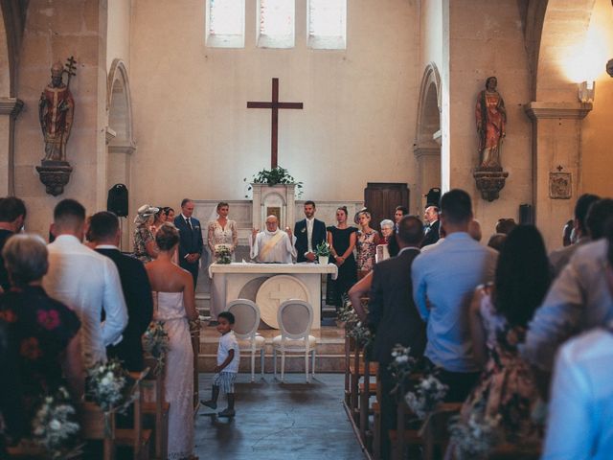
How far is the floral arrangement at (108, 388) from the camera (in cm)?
342.8
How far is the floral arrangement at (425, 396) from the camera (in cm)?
348.6
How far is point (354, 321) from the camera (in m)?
6.184
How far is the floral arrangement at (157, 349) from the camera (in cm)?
482.4
